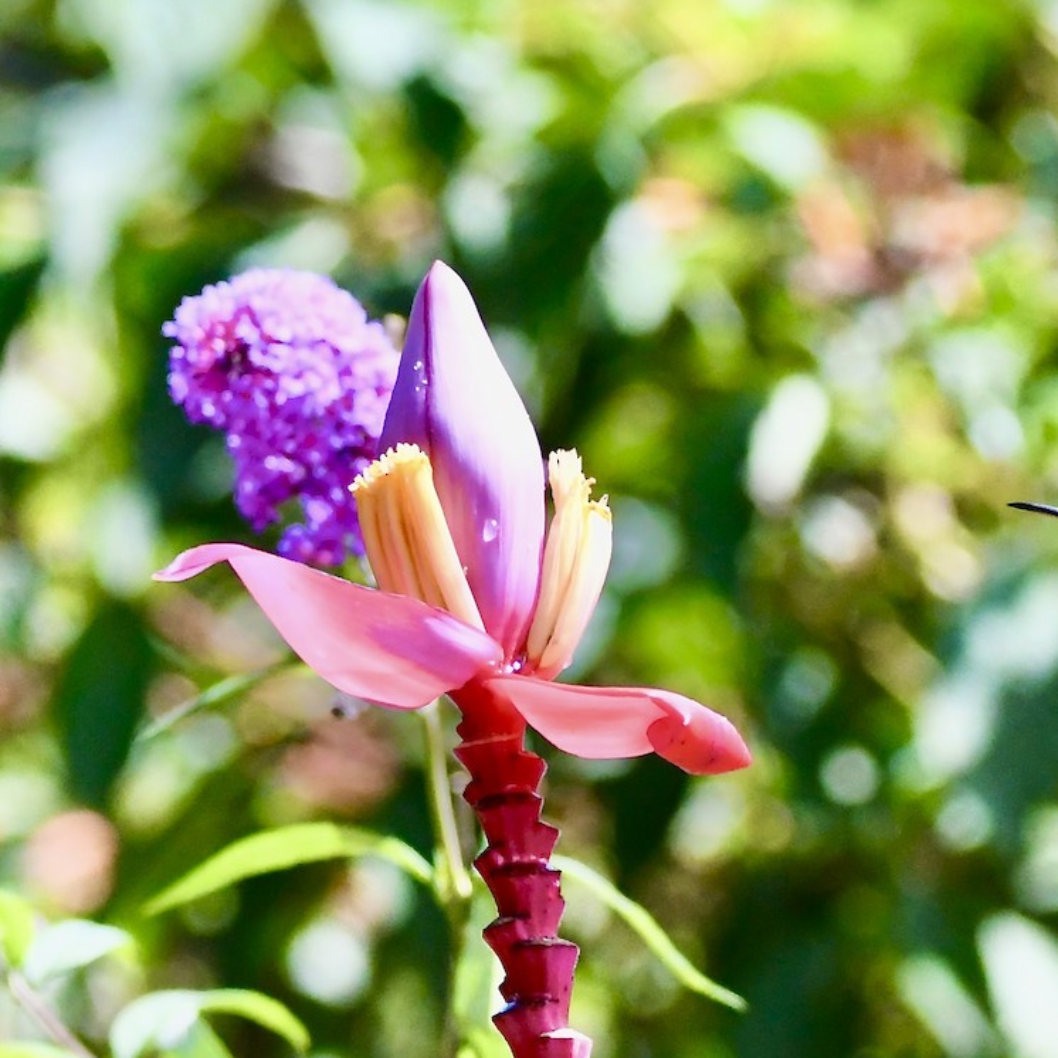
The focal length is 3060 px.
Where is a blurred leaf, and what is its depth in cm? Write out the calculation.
Position in the image: (287, 854)
Edges: (143, 909), (411, 848)
Size in pixels = sqrt((411 - 143)^2 + (909 - 848)^2) = 275 px
True size ≈ 5.4 cm
Distance = focal length * true size / size in pixels = 3060 * 5.4 / 275 = 60.1 cm
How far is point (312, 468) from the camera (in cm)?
56.5
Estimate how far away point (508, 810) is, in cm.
44.7
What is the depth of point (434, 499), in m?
0.455
